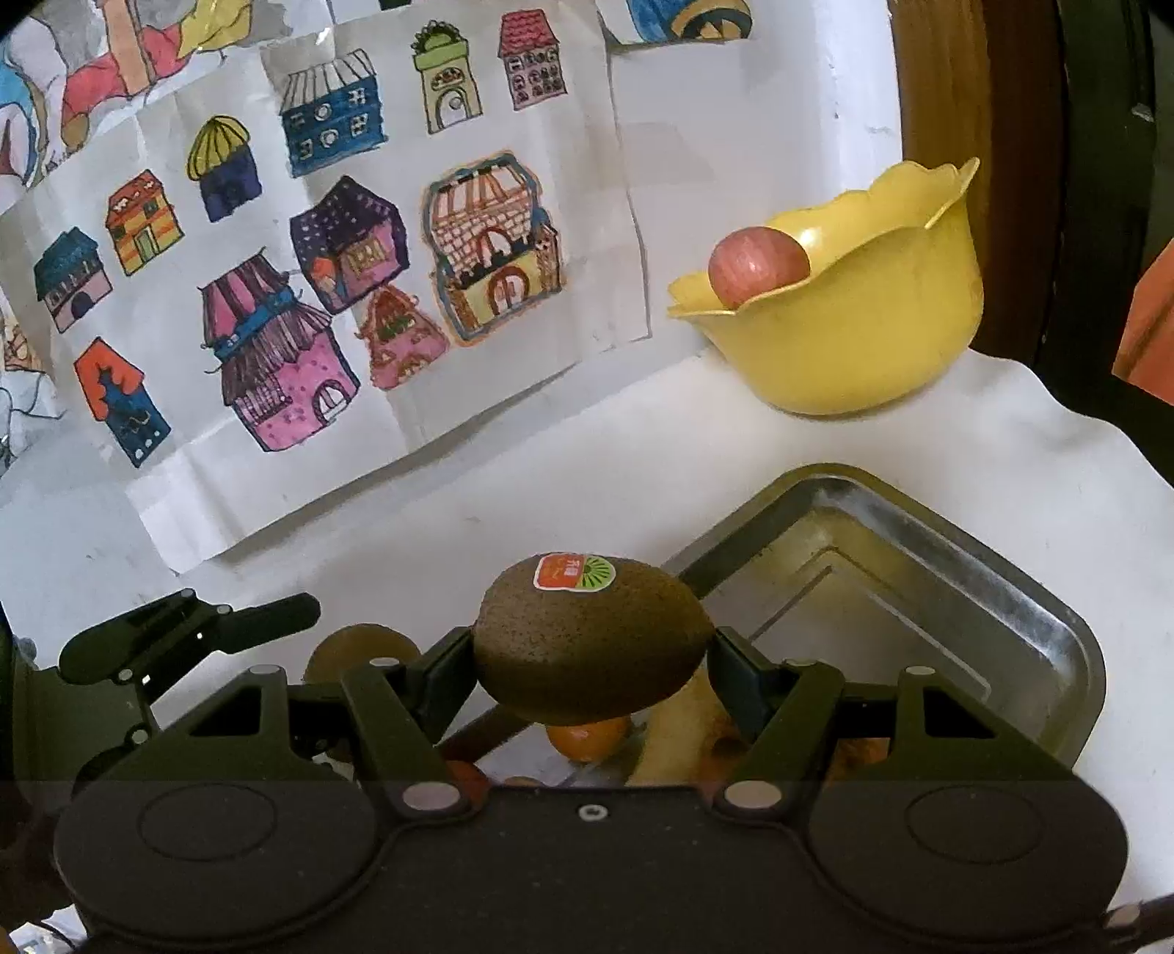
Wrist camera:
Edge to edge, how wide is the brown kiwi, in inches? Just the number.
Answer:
1.4
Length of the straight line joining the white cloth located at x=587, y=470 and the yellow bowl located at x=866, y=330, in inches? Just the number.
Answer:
7.1
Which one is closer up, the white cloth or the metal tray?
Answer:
metal tray
